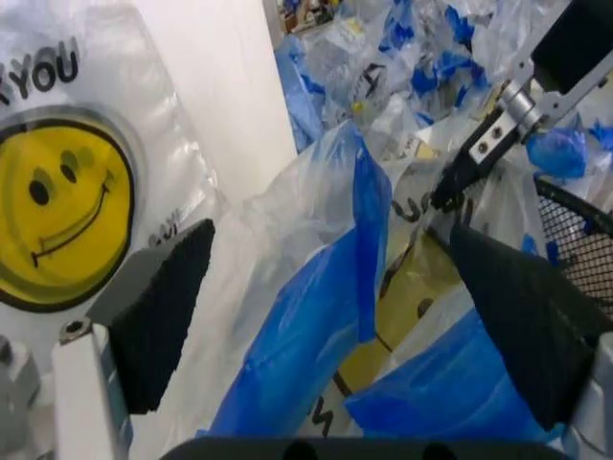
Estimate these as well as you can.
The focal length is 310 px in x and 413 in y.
depth of pixel (x=129, y=151) (millimetres) = 336
pixel (x=65, y=30) distance from lens (millimetres) = 286
sensor-to-pixel (x=128, y=94) distance (millimetres) = 338
pixel (x=100, y=134) camera depth (millimetres) = 307
relative depth pixel (x=130, y=28) wrt pixel (x=469, y=195) (millimetres) = 119
pixel (x=332, y=102) camera depth (millimetres) = 968
